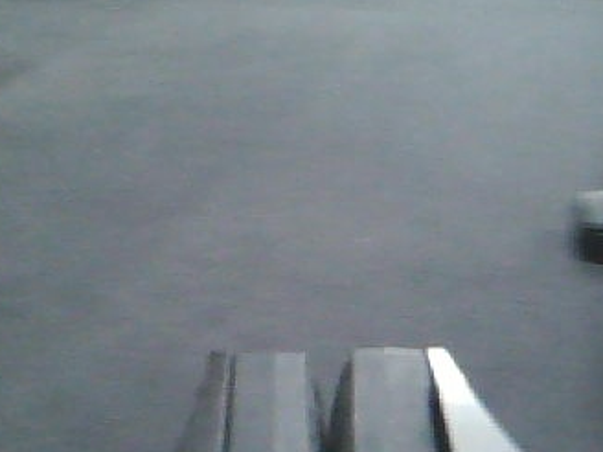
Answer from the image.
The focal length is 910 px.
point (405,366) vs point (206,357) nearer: Point (405,366)
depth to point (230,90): 69 centimeters
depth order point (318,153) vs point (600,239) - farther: Point (318,153)
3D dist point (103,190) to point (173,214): 6 centimeters
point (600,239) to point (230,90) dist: 35 centimeters
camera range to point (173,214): 51 centimeters
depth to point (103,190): 54 centimeters
